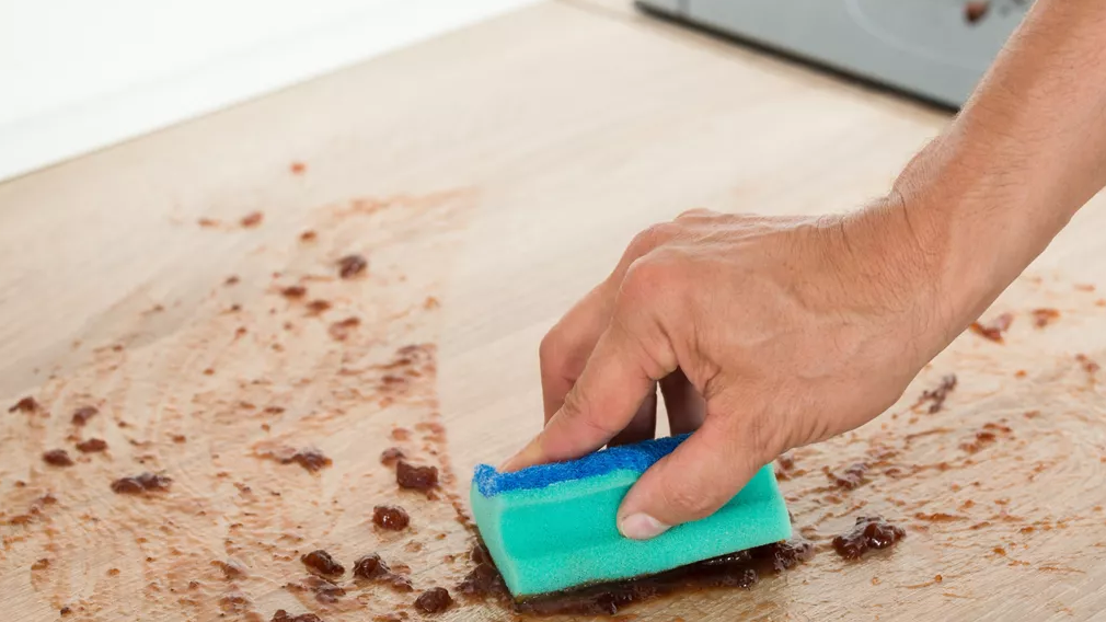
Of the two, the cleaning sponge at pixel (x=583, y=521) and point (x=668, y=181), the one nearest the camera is the cleaning sponge at pixel (x=583, y=521).
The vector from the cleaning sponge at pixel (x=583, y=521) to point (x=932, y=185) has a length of 13.8 cm.
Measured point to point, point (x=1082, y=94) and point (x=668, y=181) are 32.5 cm apart.
